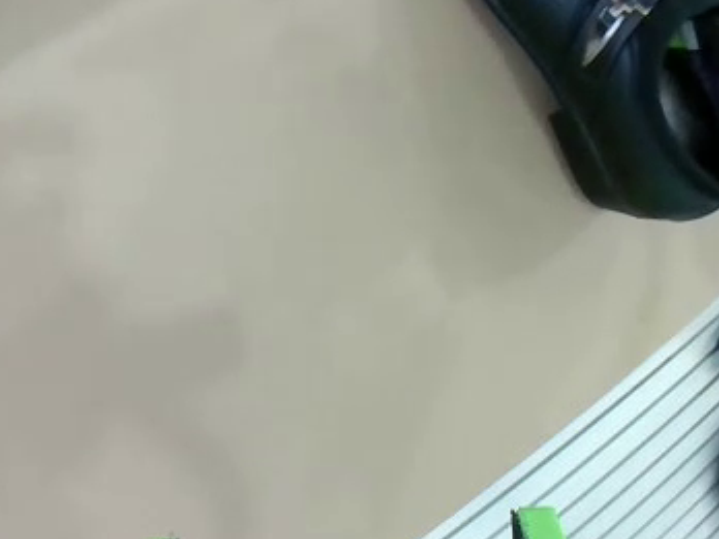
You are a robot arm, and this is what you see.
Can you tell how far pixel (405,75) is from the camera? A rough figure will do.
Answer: It's roughly 15 in from the lens.
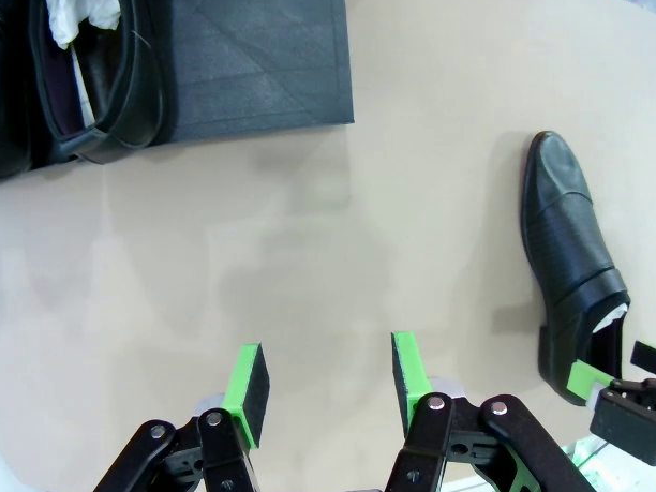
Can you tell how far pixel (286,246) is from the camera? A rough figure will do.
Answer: It's roughly 13 in from the lens.
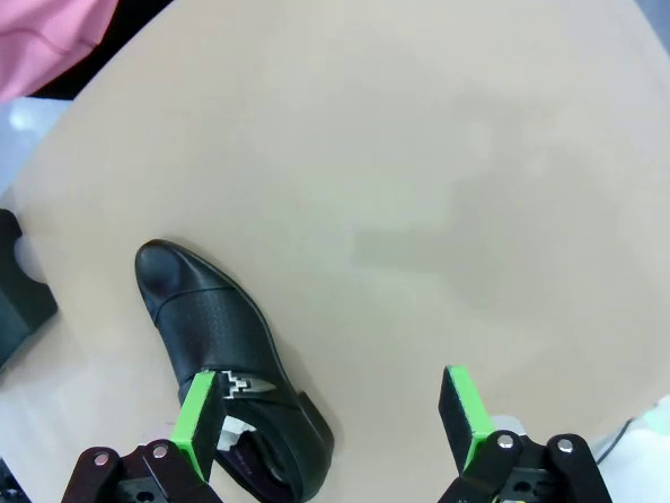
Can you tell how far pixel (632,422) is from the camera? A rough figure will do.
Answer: It's roughly 16 in from the lens.
